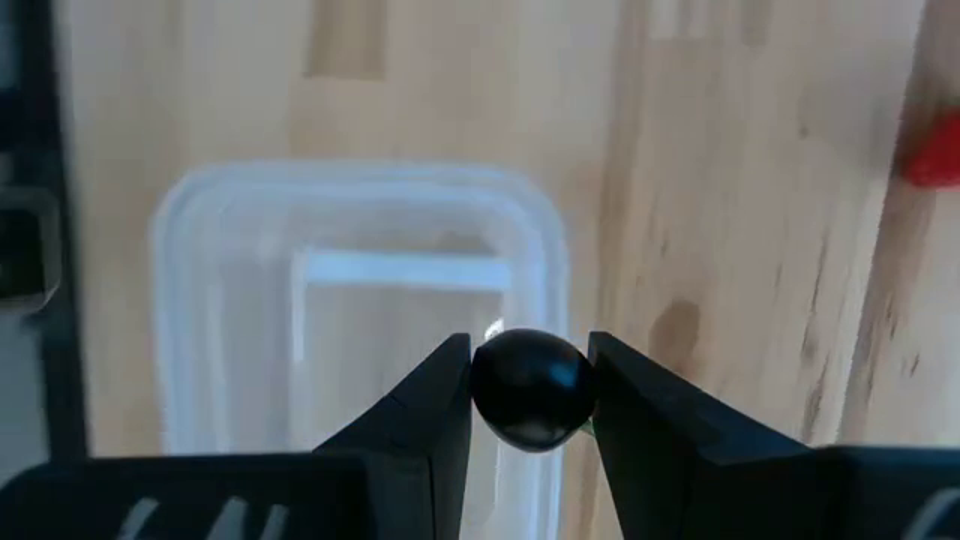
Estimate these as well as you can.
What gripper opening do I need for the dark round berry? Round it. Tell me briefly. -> It's about 2 cm across.
